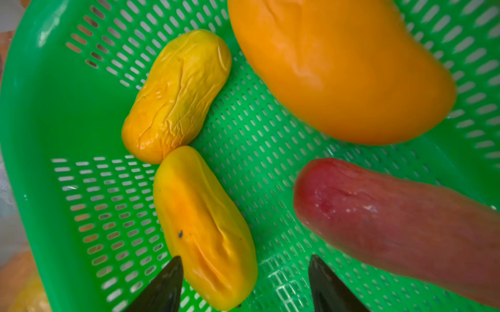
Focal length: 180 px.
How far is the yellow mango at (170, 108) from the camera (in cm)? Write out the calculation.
True span ≈ 11.7 cm
Opposite edges: (143, 161), (210, 32)
Span in the image = √((210 − 143)² + (161 − 32)²) = 145 px
Distance from the camera = focal length × true span / span in the image = 180 × 11.7 / 145 = 14.5 cm
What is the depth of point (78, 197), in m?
0.129
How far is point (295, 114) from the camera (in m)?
0.123
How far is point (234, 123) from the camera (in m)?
0.169
